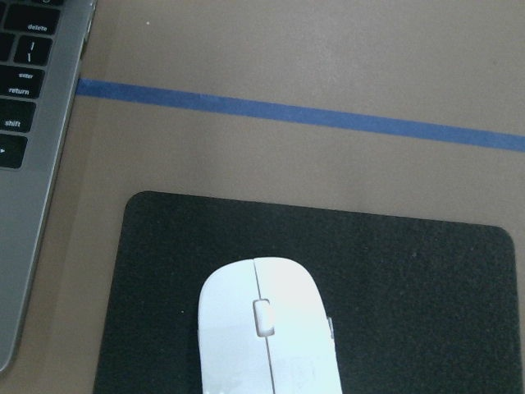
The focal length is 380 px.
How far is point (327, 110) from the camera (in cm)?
21.7
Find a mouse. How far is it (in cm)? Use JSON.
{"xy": [267, 342], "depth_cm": 16.5}
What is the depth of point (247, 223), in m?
0.198
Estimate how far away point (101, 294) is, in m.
0.185
